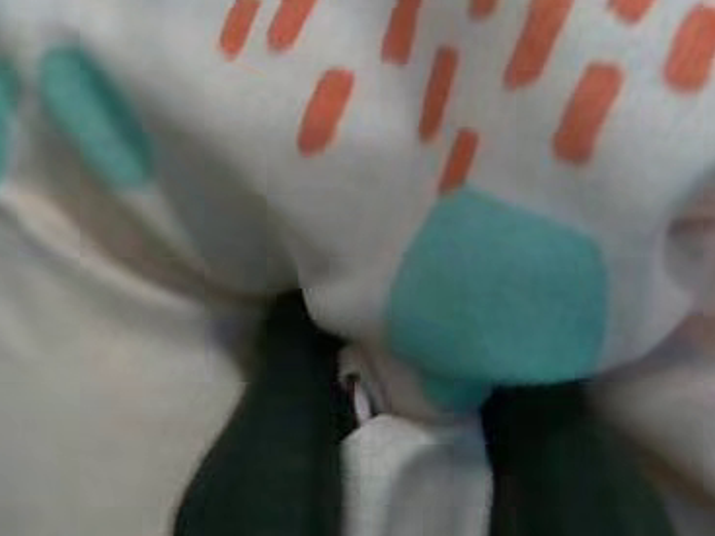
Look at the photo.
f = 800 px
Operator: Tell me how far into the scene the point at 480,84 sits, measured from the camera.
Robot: 6.6 cm
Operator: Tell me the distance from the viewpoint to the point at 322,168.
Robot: 7.2 cm
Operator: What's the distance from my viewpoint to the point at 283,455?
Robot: 6.9 cm
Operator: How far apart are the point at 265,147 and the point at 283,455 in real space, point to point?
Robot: 2.8 cm
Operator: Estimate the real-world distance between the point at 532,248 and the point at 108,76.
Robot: 4.9 cm
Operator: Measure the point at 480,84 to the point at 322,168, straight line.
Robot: 1.6 cm
